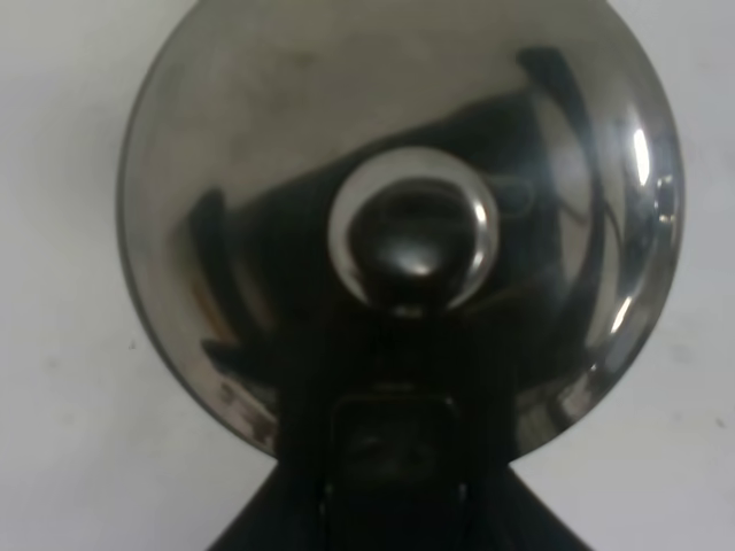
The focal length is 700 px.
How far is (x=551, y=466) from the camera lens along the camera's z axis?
0.727ft

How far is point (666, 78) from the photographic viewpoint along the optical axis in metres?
0.233

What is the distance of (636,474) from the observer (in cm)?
22.0

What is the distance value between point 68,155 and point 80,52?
0.122 ft

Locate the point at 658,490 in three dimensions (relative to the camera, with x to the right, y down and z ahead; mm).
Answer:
(91, 69, 220)

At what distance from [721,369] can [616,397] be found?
3.4 centimetres

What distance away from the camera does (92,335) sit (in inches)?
9.22

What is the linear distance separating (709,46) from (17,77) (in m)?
0.235

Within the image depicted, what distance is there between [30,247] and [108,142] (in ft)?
0.144

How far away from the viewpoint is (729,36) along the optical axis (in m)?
0.234

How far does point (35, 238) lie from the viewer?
9.41 inches

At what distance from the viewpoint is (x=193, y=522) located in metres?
0.226

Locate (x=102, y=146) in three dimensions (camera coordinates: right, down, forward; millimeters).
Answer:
(-90, -42, 241)

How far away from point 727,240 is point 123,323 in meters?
0.199

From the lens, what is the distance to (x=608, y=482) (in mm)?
220

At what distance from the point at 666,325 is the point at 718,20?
4.09 inches

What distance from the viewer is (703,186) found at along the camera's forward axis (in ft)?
0.751

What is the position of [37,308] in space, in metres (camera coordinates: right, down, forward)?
(-0.110, 0.013, 0.236)
